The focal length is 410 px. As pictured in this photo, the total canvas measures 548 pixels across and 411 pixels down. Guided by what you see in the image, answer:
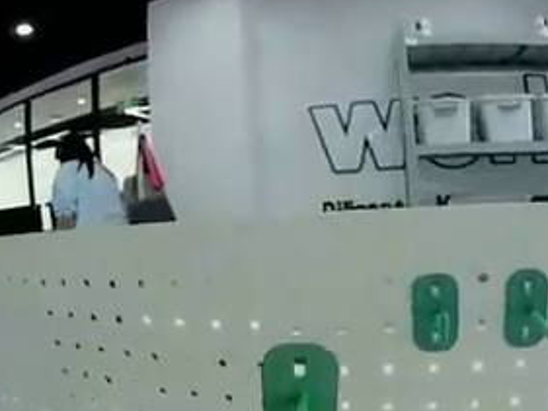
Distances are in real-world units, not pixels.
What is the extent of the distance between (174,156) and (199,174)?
0.219 meters

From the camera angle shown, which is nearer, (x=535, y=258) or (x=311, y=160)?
(x=535, y=258)

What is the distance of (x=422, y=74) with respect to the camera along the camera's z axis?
238.4 centimetres

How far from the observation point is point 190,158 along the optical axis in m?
2.599

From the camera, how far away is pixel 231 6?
246.7 centimetres

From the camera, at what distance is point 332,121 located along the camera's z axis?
2.569m

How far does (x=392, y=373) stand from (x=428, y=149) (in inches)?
75.21

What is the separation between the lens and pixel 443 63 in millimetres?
2158

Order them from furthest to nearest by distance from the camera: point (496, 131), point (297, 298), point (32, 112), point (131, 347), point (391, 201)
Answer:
point (32, 112) > point (391, 201) > point (496, 131) > point (131, 347) > point (297, 298)

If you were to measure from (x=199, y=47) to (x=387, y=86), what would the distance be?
4.021 feet

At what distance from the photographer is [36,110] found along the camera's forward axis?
3.901m

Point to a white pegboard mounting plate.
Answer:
(250, 359)

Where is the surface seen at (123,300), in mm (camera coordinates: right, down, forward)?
(-103, 63, 263)

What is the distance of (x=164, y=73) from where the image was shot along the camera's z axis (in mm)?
2611

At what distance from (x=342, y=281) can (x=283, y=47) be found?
265.7 centimetres

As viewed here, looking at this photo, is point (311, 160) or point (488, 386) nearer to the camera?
point (488, 386)

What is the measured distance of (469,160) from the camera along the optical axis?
2.293 meters

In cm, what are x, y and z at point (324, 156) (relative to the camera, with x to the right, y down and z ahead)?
(32.0, -31.2, 259.9)
